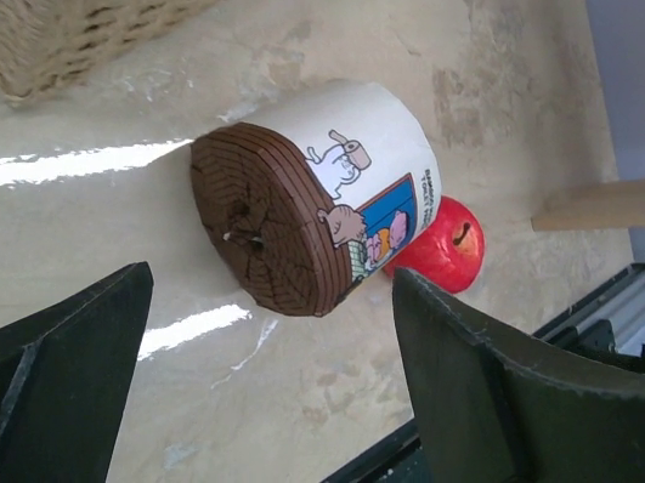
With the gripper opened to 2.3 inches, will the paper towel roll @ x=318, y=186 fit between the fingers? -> no
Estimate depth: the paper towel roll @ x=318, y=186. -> 9.0 inches
